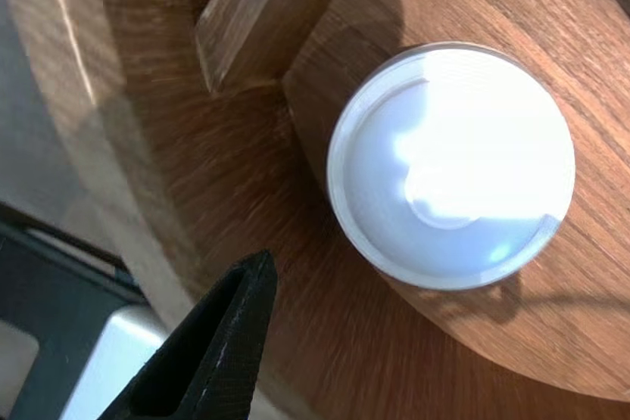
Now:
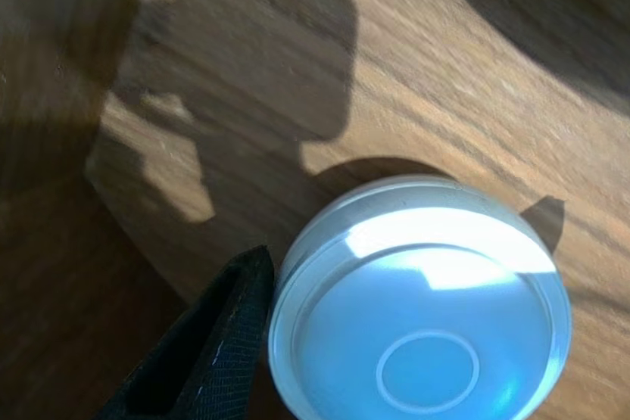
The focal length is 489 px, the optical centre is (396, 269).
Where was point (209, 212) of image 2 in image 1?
hidden
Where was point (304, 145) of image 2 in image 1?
hidden
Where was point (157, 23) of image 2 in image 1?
out of view
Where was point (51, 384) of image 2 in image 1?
[258, 216]
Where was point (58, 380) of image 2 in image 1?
[262, 215]
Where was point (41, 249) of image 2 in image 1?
[257, 124]
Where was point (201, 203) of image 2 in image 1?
hidden
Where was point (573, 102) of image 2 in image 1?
out of view
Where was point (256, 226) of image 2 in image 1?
hidden
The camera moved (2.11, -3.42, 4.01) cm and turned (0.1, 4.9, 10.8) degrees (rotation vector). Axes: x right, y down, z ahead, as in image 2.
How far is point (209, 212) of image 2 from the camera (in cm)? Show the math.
Match in image 1: hidden, so can't triangulate
Depth by eye ≈ 16.2 cm
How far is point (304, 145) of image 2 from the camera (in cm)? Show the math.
Match in image 1: hidden, so can't triangulate
Depth by eye ≈ 15.4 cm
